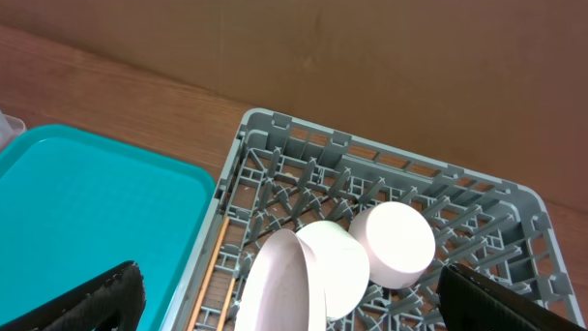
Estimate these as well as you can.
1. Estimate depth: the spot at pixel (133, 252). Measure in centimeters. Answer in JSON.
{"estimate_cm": 41.4}
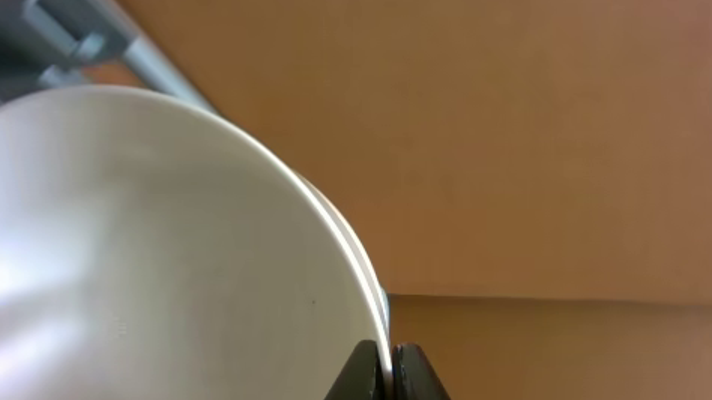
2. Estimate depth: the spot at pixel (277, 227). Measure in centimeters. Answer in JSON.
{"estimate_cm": 13.5}
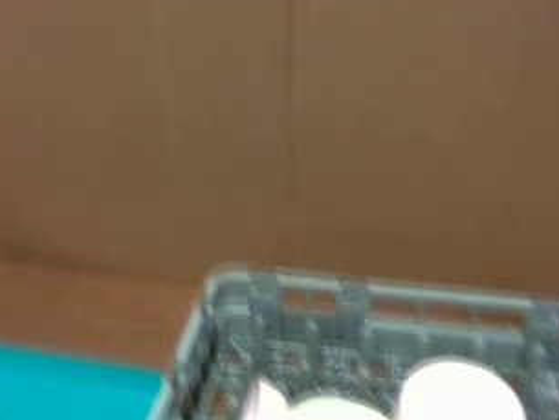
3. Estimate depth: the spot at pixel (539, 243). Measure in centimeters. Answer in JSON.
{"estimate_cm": 64.3}
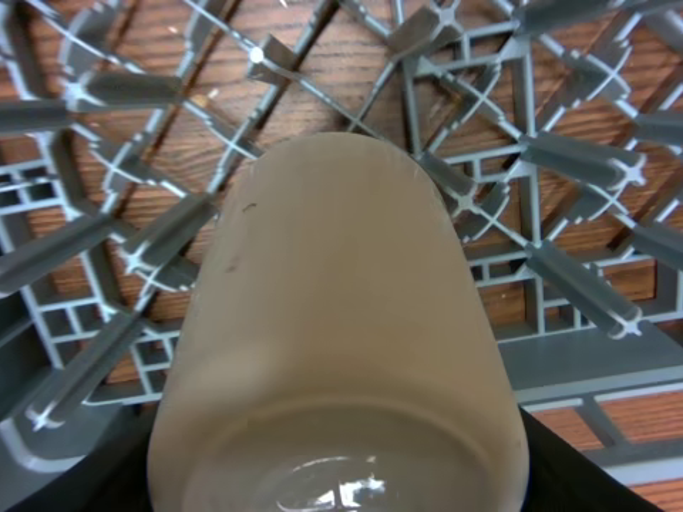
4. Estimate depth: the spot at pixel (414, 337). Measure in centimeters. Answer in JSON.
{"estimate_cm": 6.2}
